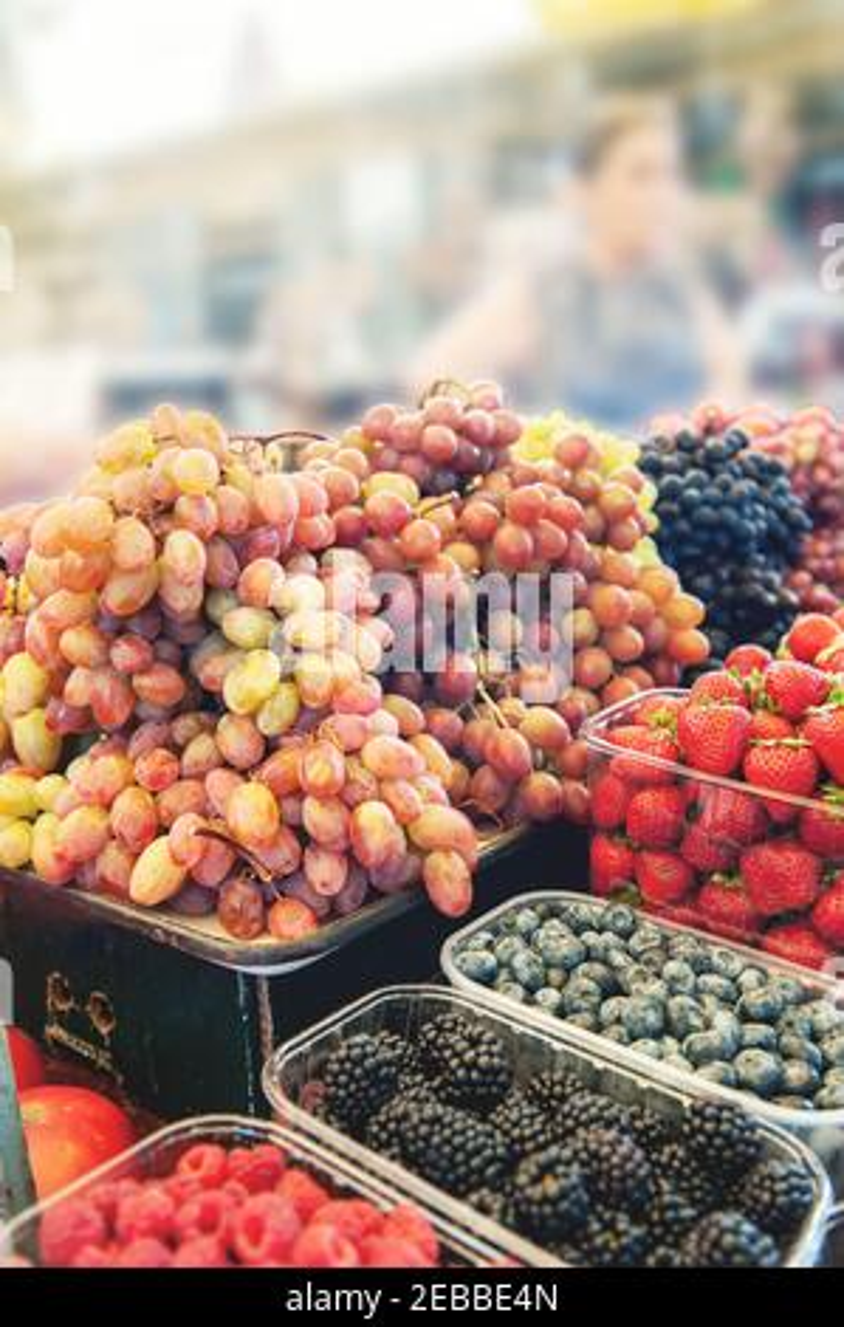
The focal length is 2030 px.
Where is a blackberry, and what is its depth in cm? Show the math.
Position in the image: (453, 1150)
Edge pixels: (405, 1125), (503, 1173)
Apparent span = √((503 − 405)² + (1173 − 1125)²) = 109 px
Actual span ≈ 3.1 cm
Depth = focal length × actual span / apparent span = 2030 × 3.1 / 109 = 57.7 cm
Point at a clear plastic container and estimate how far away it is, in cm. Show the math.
Position in the image: (529, 1060)
Edge pixels: (280, 1048), (822, 1173)
Apparent span = √((822 − 280)² + (1173 − 1048)²) = 556 px
Actual span ≈ 17.4 cm
Depth = focal length × actual span / apparent span = 2030 × 17.4 / 556 = 63.5 cm
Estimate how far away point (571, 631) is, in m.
0.81
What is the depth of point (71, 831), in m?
0.69
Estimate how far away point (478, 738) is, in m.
0.76
